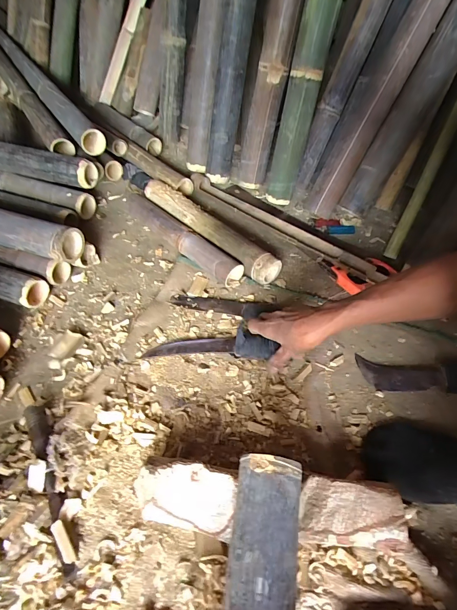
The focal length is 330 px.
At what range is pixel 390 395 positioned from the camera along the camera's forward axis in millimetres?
543

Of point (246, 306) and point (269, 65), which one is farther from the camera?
point (269, 65)

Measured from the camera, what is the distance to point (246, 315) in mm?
651

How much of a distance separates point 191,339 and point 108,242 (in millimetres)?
355

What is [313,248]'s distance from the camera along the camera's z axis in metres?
0.71

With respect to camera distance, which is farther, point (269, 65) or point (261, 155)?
point (261, 155)

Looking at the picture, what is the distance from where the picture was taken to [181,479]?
41.7 centimetres

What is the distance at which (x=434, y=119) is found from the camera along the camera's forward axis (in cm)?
72.0

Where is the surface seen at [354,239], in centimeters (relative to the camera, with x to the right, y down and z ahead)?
(30.1, -15.8, 77.9)

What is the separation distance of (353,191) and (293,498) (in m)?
0.67

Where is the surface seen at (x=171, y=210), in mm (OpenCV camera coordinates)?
(-136, -227, 784)

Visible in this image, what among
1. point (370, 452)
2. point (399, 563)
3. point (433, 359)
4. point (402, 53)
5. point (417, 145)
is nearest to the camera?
point (399, 563)

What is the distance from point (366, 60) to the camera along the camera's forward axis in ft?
2.42

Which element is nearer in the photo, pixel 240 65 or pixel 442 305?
pixel 442 305

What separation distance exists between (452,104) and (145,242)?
0.73 meters

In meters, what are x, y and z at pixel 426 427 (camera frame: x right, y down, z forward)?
(0.309, 0.192, 0.508)

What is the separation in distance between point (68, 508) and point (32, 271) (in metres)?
0.46

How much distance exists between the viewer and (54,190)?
31.54 inches

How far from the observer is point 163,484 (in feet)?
1.36

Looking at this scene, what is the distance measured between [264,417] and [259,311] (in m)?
0.21

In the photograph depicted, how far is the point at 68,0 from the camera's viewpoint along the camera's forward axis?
3.469 ft

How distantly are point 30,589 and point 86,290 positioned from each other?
1.602 feet

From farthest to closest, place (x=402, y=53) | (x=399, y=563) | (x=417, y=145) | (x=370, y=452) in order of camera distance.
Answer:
(x=417, y=145) → (x=402, y=53) → (x=370, y=452) → (x=399, y=563)
